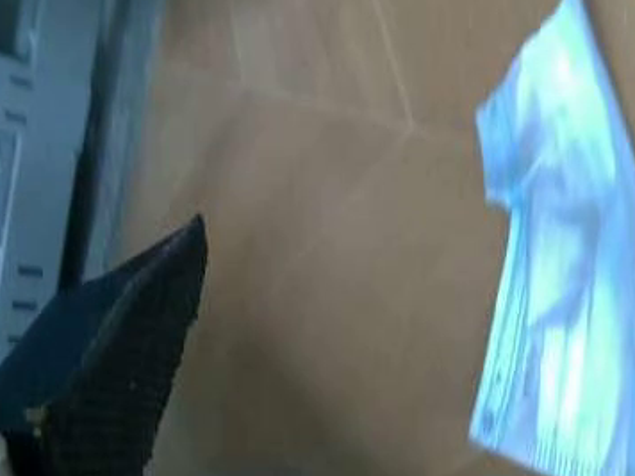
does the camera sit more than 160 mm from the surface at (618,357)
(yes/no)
Yes.

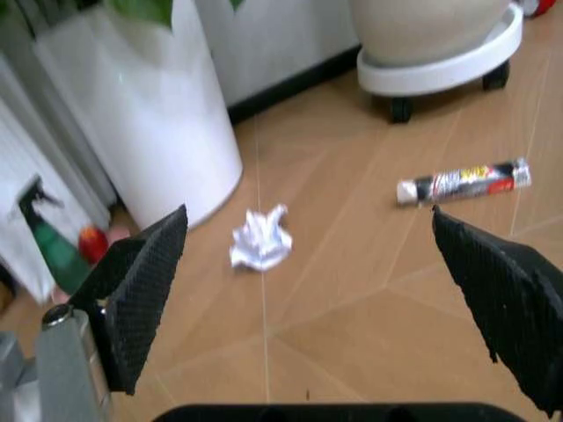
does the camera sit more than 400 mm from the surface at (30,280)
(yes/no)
Yes.

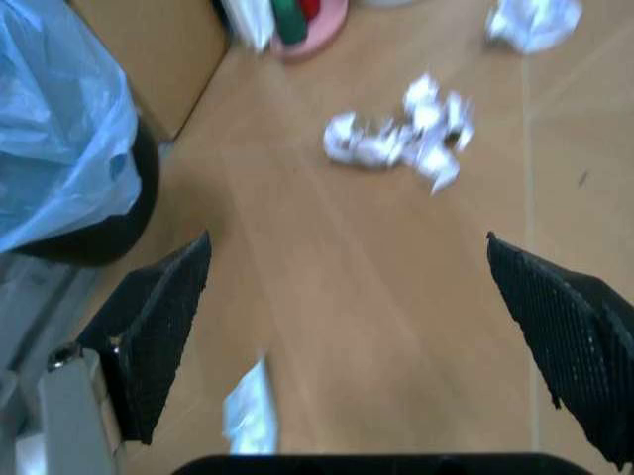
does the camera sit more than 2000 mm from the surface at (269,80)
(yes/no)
No.

